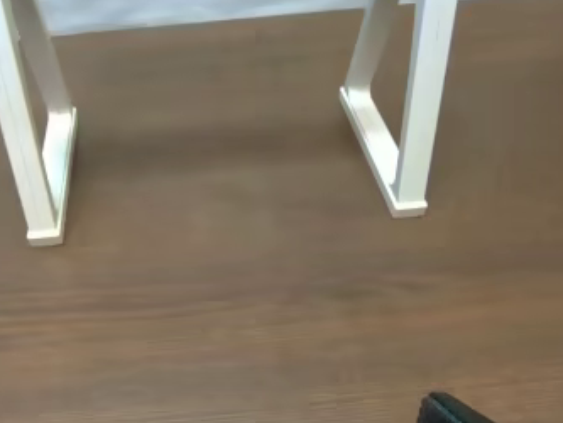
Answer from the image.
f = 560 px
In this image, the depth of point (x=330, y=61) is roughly 24.2 inches.
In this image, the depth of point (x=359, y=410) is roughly 13.2 inches.
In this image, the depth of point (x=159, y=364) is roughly 13.6 inches.
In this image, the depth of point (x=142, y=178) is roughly 18.4 inches.
